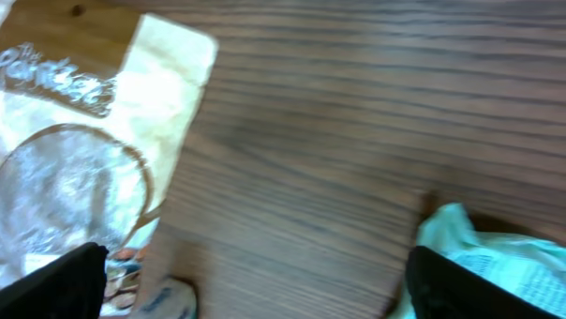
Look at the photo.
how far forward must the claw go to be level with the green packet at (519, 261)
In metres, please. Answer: ~0.030 metres
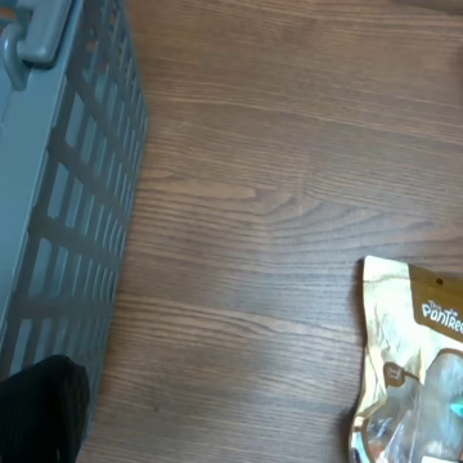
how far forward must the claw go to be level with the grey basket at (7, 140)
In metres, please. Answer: ~0.085 metres
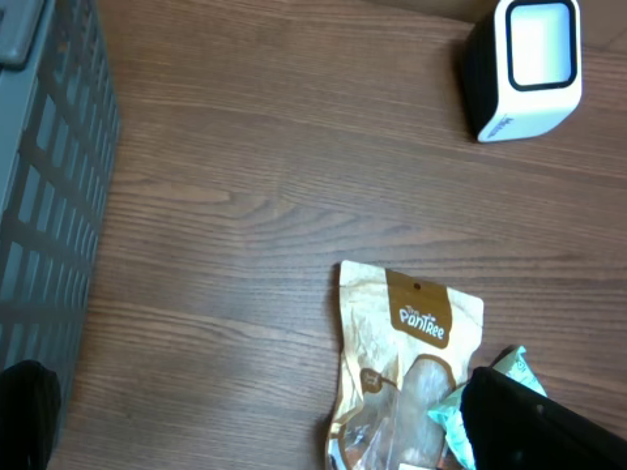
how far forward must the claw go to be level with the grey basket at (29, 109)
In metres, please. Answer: ~0.089 metres
